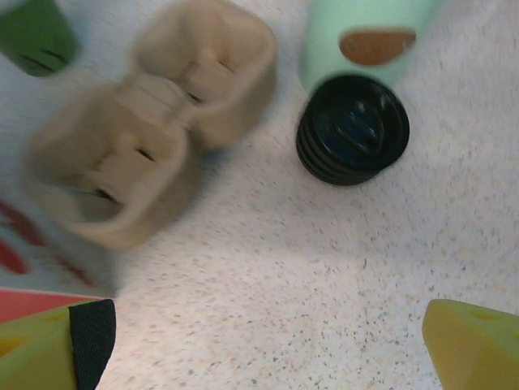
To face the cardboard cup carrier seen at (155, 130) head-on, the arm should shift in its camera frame up.
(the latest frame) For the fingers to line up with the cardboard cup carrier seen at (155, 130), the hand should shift 3.1 inches to the left.
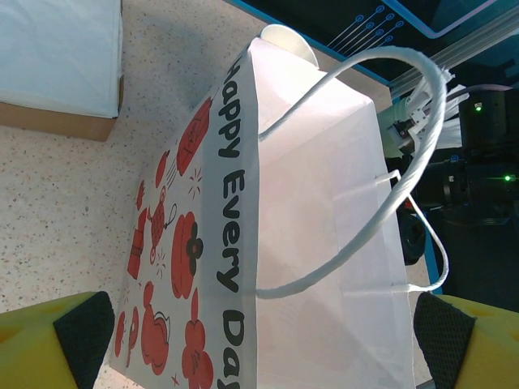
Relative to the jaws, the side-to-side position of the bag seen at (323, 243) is 2.0 inches to the right.
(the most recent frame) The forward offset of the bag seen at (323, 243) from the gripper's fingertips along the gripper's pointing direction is 6.0 inches.
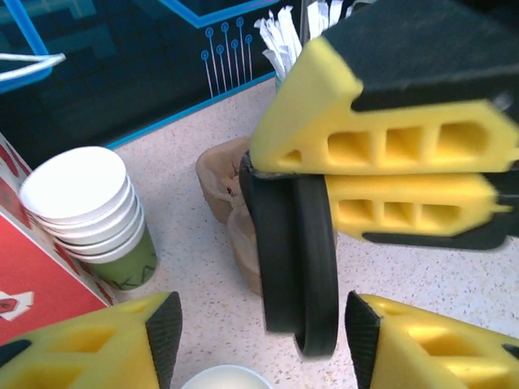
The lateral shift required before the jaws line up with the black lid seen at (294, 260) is 0.3 inches to the right.
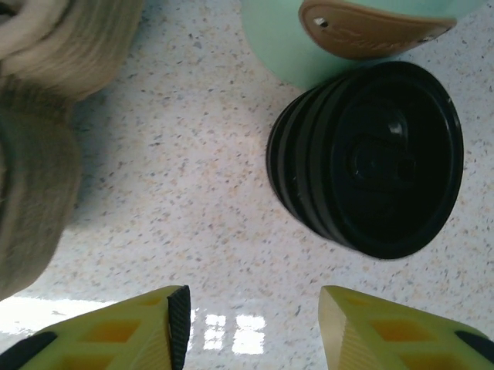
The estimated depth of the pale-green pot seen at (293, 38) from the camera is 5.5 inches.
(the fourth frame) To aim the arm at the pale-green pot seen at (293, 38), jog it 0.8 inches to the right and 2.9 inches up.
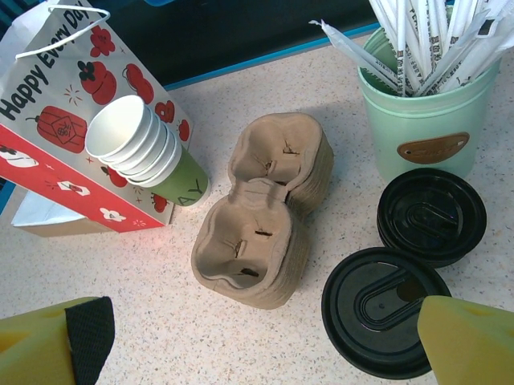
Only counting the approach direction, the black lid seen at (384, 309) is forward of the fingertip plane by 3.5 inches.
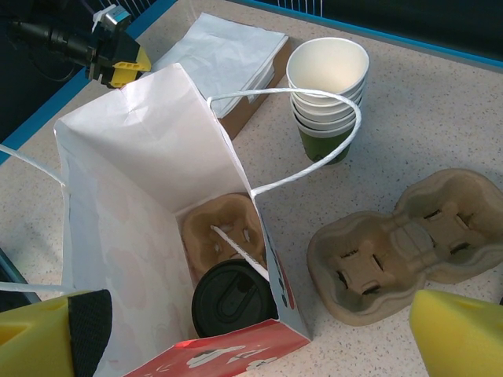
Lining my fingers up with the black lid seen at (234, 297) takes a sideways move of 0.8 inches to the left.
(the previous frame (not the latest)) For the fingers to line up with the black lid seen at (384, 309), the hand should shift 3.3 inches to the right.
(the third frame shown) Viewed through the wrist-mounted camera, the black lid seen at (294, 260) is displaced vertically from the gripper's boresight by 0.6 inches up.
